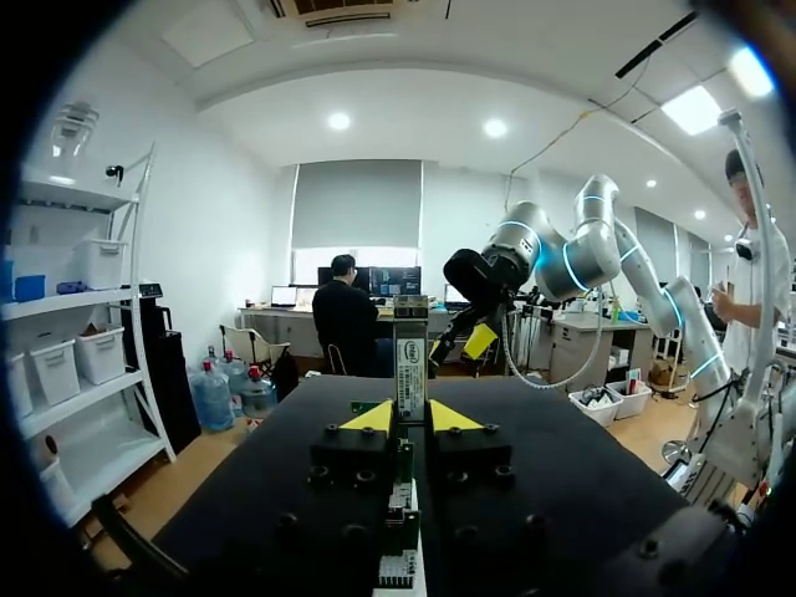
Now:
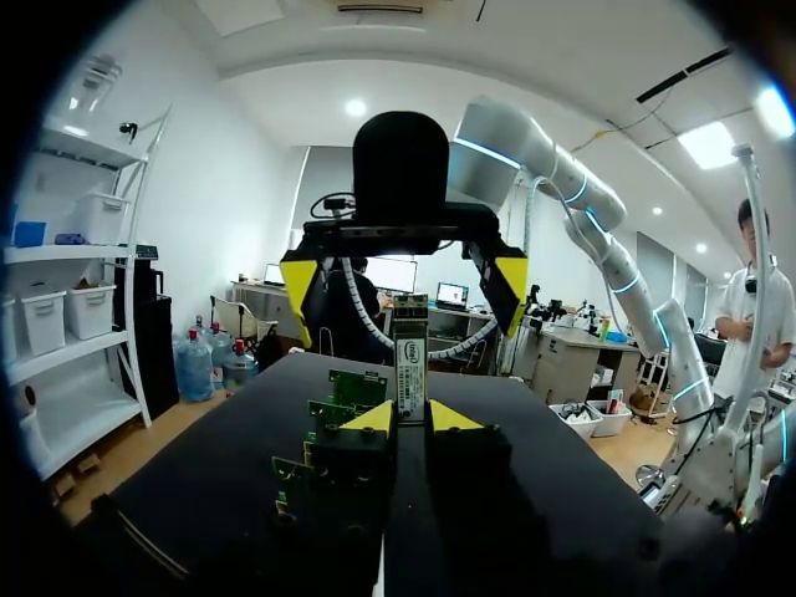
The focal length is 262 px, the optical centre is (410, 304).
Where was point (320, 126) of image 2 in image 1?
[306, 143]
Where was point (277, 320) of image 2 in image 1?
[289, 341]
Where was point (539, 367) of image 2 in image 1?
[554, 356]
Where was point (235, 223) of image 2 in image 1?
[235, 250]
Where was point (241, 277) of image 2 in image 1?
[248, 303]
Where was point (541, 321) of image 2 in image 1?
[551, 310]
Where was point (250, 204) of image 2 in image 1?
[247, 229]
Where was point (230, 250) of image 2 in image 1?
[234, 278]
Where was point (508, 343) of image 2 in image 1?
[521, 336]
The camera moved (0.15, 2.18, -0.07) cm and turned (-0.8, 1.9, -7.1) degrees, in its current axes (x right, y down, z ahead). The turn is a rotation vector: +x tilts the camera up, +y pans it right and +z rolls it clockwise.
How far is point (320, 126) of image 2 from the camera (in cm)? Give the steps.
In image 1: (306, 143)
Lens distortion: too large to triangulate
Depth by eye ~ 230.4 cm
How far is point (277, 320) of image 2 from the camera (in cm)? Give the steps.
In image 1: (289, 341)
Lens distortion: too large to triangulate
Depth by eye ~ 305.7 cm
